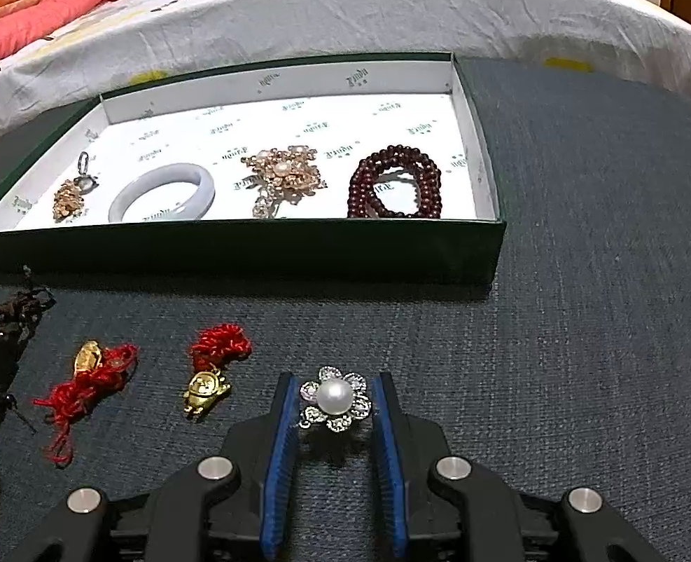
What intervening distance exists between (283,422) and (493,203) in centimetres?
12.6

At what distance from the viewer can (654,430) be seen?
122mm

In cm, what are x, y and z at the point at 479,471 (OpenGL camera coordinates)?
(2.7, -3.7, -7.6)

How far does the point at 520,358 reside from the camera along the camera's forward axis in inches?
6.01

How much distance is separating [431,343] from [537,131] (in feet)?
0.68

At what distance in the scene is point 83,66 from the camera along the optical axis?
0.54 m

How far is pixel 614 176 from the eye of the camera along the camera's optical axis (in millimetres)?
232

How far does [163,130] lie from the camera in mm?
323

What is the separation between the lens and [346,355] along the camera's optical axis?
0.16m

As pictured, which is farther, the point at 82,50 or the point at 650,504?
the point at 82,50

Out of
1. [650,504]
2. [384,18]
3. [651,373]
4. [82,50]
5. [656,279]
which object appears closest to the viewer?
[650,504]

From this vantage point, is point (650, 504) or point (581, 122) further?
point (581, 122)

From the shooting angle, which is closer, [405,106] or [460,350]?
[460,350]

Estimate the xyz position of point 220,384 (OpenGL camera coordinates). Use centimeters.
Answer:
(-4.6, -3.8, -15.2)

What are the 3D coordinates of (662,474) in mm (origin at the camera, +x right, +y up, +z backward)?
(112, -68, -110)

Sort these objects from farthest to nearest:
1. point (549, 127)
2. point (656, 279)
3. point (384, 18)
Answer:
point (384, 18) > point (549, 127) > point (656, 279)

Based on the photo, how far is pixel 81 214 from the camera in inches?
9.88

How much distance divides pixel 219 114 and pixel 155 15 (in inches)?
14.40

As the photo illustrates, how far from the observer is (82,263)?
199 mm

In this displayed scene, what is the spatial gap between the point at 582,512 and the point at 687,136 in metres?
0.38

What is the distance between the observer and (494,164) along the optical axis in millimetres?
246

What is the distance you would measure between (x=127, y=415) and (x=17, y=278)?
150 mm

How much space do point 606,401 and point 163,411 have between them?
0.548ft
